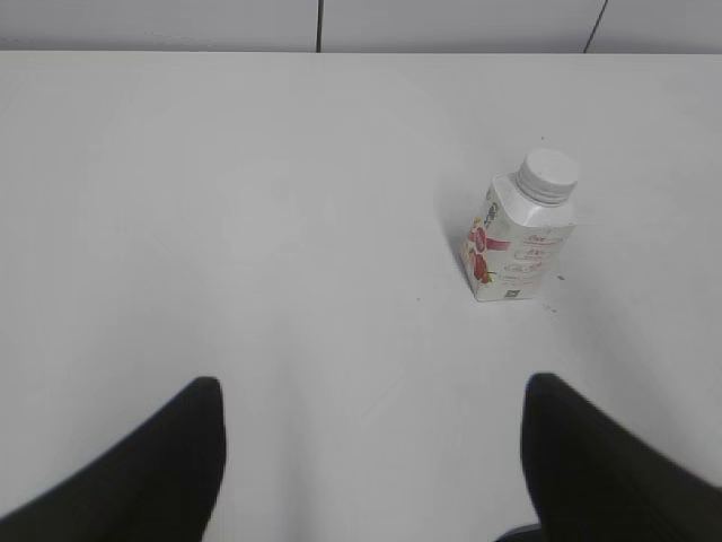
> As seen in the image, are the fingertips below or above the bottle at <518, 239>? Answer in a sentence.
The fingertips appear below the bottle at <518, 239> in the image.
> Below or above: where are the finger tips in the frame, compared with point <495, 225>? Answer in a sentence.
In the frame, the finger tips are below point <495, 225>.
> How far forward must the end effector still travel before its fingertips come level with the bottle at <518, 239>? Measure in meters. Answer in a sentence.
The forward distance from the fingertips along the gripper's axis to the bottle at <518, 239> is 0.253 m.
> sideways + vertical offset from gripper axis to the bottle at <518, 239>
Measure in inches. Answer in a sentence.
In the gripper's frame, pointing the fingers straight at the bottle at <518, 239> calls for a shift of 4.0 in right and 2.0 in down.
